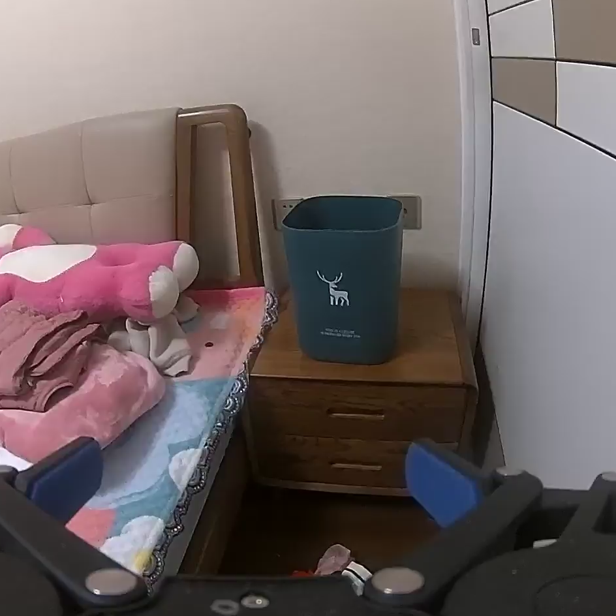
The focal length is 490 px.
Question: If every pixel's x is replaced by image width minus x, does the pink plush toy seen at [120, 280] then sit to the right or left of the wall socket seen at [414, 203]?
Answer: Right

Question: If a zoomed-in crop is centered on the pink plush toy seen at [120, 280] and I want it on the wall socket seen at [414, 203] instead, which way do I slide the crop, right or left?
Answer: Right

